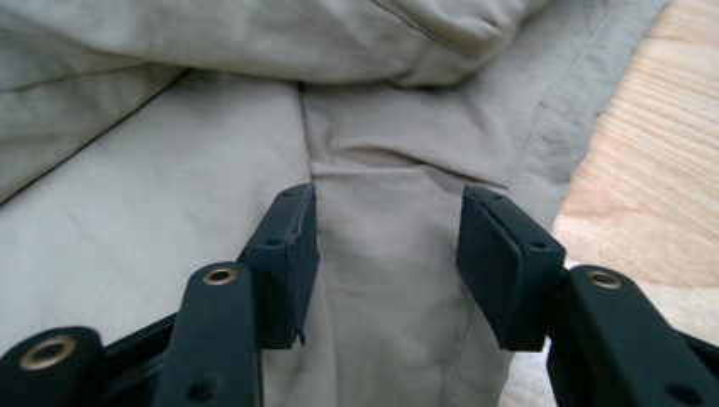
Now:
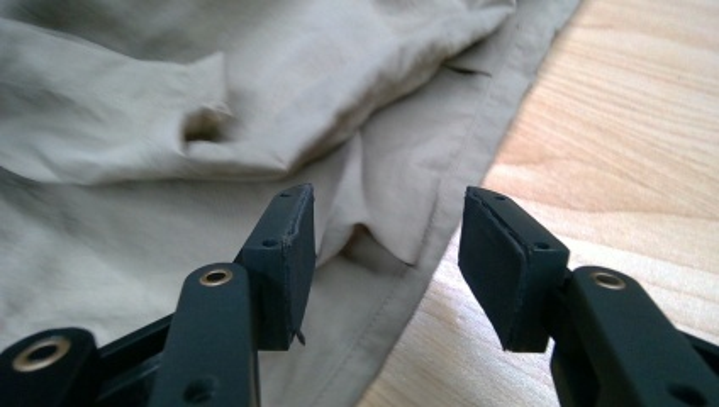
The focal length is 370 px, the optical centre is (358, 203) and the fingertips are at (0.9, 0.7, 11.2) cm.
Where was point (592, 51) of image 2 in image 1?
[663, 70]
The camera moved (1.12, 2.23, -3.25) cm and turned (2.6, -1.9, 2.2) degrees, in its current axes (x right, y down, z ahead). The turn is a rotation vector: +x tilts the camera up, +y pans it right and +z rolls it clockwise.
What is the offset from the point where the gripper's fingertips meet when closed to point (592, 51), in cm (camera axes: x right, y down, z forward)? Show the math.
In image 1: (663, 70)
Lens distortion: small
With the camera's turn undone = (663, 70) rotated by (-2.6, 1.9, -2.2) degrees = (674, 73)
Parallax in x = 674 - 592 = 82 px
Pixels from centre = 674 - 358 = 316 px
Depth = (focal length * move right - pixels from centre * move ahead) / parallax = (370 * 1.12 - 316 * (-3.25)) / 82 = (414.4 - (-1027)) / 82 = 1441.4 / 82 = 17.6 cm
Right of the camera ~ 11.3 cm
Down from the camera ~ -7.3 cm
Offset = (right, down, depth) - fingertips = (11.3, -7.3, 17.6) - (0.9, 0.7, 11.2) = (10.4, -8.0, 6.4) cm
Would the fingertips close on that exact spot? no
